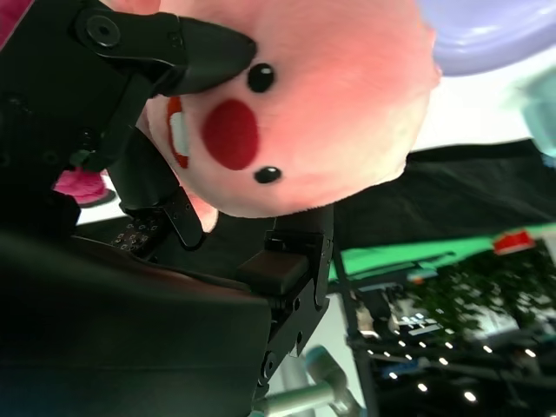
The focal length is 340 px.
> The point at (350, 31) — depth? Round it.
about 9 centimetres
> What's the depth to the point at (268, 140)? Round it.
about 10 centimetres
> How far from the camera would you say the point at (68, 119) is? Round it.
about 6 centimetres
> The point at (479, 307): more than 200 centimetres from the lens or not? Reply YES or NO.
YES
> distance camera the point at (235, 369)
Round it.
about 8 centimetres
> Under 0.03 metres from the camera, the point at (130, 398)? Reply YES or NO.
NO
